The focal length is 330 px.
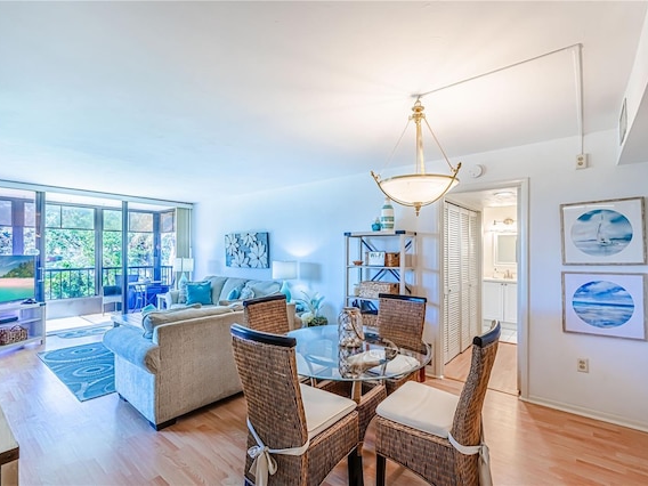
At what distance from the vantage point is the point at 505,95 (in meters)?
2.10

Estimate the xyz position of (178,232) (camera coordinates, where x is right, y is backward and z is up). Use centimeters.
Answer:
(-300, -680, 22)

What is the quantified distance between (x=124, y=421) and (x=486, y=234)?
5945 mm

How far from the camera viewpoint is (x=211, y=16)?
142 cm

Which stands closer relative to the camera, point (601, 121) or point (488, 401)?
point (601, 121)

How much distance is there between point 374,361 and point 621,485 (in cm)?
161

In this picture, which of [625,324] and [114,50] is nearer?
[114,50]

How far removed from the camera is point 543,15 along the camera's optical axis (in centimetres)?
138

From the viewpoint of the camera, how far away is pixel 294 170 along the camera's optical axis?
412 cm

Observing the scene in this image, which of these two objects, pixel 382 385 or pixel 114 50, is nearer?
pixel 114 50

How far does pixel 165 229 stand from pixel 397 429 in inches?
252

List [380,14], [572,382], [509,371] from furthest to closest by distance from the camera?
[509,371], [572,382], [380,14]

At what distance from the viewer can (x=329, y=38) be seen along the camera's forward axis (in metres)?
1.54

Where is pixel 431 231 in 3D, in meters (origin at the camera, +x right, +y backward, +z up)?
(1.21, -3.62, 0.13)

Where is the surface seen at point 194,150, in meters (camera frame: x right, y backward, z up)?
(-1.31, -3.34, 0.94)

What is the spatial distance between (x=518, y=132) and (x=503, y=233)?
355 centimetres

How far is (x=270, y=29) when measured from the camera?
1491 millimetres

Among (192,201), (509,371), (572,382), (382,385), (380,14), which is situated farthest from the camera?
(192,201)

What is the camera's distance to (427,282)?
12.0 ft

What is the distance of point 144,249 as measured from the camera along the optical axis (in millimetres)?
6539

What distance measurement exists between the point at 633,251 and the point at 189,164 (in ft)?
14.4

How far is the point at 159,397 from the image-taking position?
2.52 m

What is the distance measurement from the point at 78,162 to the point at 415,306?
158 inches
